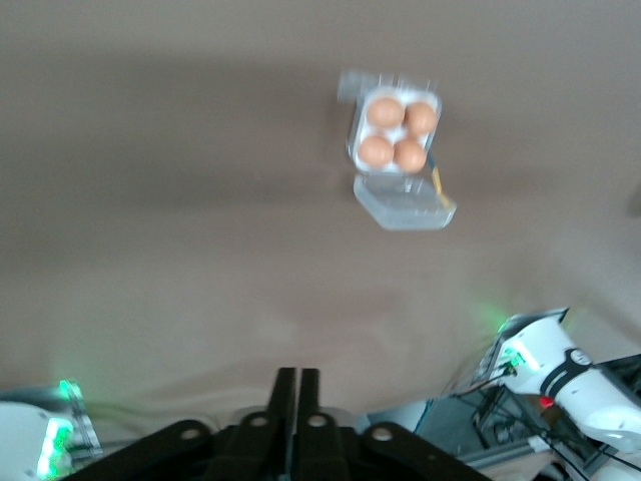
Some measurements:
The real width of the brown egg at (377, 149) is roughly 4 cm.
